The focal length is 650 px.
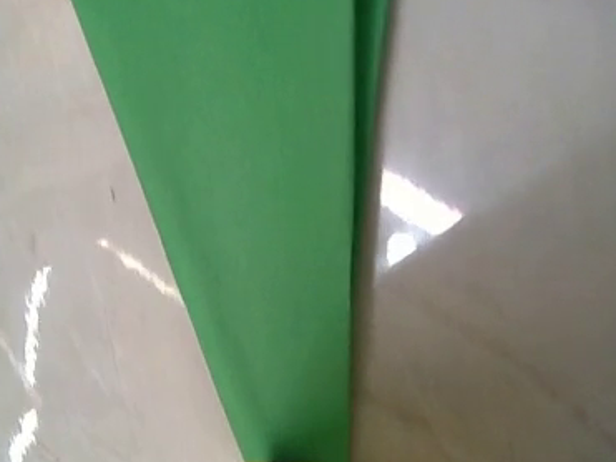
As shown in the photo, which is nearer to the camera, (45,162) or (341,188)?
(341,188)

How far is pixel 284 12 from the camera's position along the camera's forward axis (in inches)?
2.65

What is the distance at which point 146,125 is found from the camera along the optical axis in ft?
0.271

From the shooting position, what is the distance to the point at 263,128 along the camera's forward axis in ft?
0.241

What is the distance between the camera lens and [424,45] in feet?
0.204

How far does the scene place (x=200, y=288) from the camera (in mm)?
88

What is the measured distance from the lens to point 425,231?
69 mm

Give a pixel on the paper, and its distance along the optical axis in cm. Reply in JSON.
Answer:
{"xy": [249, 105], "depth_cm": 7.3}

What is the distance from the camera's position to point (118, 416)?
0.367ft

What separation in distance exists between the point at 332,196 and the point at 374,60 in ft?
0.050

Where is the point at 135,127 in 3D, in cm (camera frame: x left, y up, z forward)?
(2.2, 1.3, 8.4)

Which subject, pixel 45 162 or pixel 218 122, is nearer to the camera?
pixel 218 122

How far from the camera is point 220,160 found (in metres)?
0.078

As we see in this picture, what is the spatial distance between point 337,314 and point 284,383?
0.048ft

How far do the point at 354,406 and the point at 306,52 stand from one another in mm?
43

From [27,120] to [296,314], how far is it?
0.171 ft

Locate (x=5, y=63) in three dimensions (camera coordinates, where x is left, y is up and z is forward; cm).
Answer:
(4.5, 2.5, 9.5)
